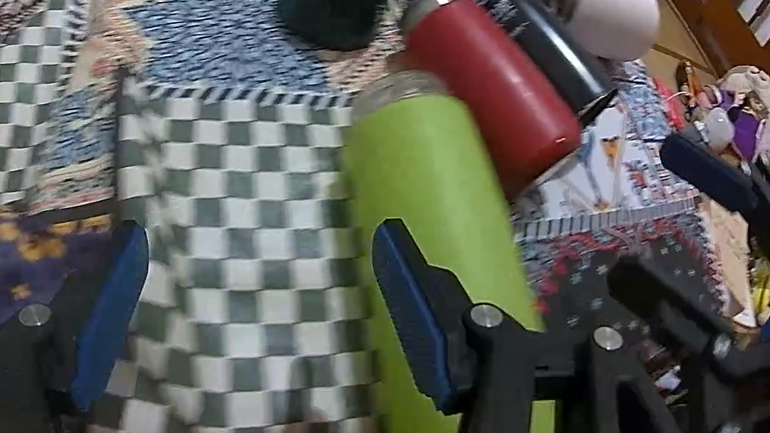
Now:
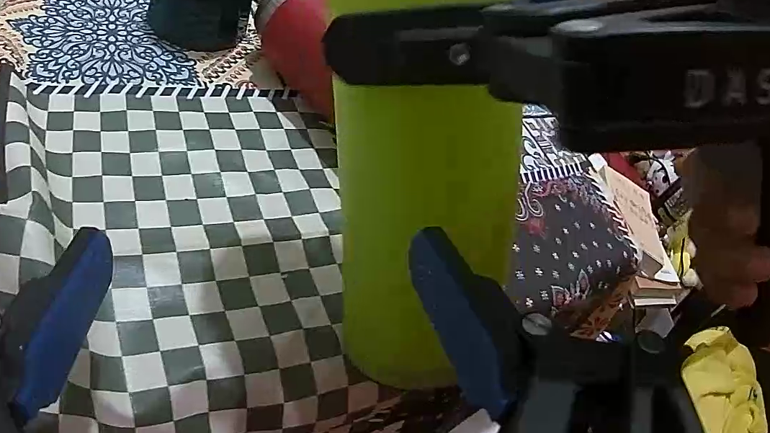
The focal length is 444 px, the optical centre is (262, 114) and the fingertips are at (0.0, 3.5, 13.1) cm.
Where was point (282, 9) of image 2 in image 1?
[430, 18]
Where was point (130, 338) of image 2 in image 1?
[236, 375]
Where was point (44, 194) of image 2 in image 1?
[161, 224]
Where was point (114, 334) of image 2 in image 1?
[223, 370]
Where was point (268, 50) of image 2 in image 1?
[411, 60]
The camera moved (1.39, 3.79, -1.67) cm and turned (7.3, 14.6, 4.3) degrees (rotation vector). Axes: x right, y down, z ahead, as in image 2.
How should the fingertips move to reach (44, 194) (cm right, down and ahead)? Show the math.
Same point in image 1: (161, 224)
Lens distortion: noticeable, but triangulation still works here
With the camera's turn undone = (161, 224) rotated by (-7.3, -14.6, -4.3) degrees = (36, 314)
Parallax in y = 314 − 194 = 120 px
Pixels from centre = 314 − 114 = 200 px
Depth = (focal length × move down − pixels from centre × move ahead) / parallax = (444 × 3.79 − 200 × (-1.67)) / 120 = (1682.76 − (-334)) / 120 = 2016.76 / 120 = 16.8 cm
Right of the camera ≈ -9.2 cm
Down from the camera ≈ 3.4 cm
Offset = (right, down, depth) − fingertips = (-9.2, 3.4, 16.8) − (0.0, 3.5, 13.1) = (-9.2, -0.1, 3.7) cm
Between the fingers? no
